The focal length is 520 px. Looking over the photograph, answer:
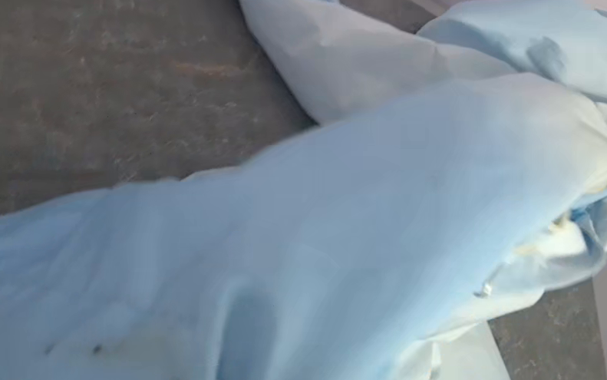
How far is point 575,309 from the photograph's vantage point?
808mm

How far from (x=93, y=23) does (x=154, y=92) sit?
0.07 metres

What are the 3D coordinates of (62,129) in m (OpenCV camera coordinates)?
(-0.162, -0.037, 0.322)

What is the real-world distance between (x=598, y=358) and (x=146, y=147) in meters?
0.71

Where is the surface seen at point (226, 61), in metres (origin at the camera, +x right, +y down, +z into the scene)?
(-0.068, -0.104, 0.435)

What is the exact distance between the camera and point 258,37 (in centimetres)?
45.2

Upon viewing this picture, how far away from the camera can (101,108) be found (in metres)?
0.34

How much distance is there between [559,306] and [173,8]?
62.0 centimetres

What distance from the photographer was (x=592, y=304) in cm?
84.8

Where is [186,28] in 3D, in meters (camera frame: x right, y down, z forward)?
(-0.098, -0.126, 0.407)

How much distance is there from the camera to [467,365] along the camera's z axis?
0.60 meters

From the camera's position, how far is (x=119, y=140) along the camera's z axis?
35.3cm

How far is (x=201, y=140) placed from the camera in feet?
1.33

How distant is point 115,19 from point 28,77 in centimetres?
8.4

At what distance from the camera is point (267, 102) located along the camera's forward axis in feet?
1.52

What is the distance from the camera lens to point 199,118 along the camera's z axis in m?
0.41
